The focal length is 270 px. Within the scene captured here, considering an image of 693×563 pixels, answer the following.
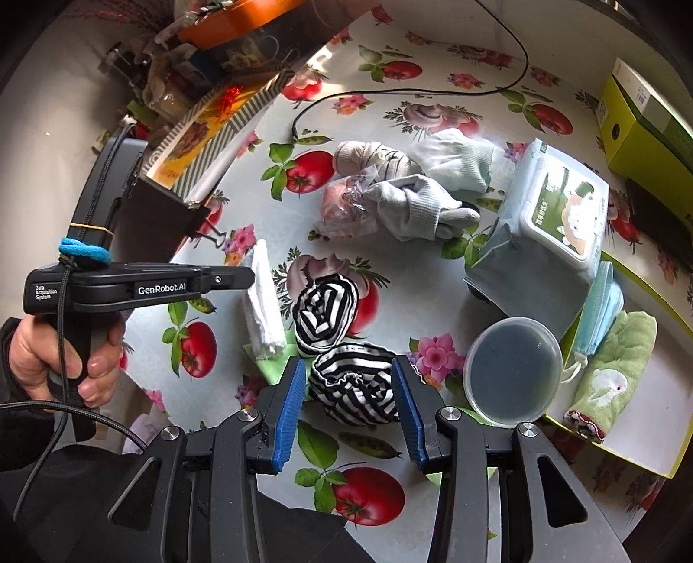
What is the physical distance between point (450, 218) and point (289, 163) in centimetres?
22.4

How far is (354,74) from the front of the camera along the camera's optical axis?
1.066ft

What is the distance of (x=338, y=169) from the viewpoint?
25.5 centimetres

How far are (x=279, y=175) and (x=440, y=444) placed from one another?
1.085ft

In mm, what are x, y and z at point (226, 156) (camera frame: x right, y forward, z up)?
(-201, 372, 233)

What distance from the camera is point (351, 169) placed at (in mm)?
243

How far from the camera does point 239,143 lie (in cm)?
37.5

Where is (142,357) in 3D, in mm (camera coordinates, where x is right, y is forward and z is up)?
(-299, 298, -93)

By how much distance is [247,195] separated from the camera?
0.315 m

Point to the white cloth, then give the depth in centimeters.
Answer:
[262, 303], 21.9 centimeters

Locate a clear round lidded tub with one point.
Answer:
[513, 368]

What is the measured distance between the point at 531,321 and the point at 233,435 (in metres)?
0.168

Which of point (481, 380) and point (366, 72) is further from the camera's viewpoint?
point (366, 72)

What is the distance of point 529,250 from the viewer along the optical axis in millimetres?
151

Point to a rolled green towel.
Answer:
[615, 377]

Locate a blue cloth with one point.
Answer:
(602, 299)

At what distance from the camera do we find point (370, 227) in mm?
231

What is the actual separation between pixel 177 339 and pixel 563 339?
1.351 feet

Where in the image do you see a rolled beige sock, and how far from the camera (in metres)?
(368, 156), 0.226 metres

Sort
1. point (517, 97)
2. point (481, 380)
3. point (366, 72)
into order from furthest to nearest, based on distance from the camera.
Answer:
point (366, 72)
point (517, 97)
point (481, 380)

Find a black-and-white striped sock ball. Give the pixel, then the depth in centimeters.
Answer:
(353, 392), 18.3 centimeters

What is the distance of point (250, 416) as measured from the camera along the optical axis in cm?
7.5

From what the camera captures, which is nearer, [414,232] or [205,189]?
[414,232]
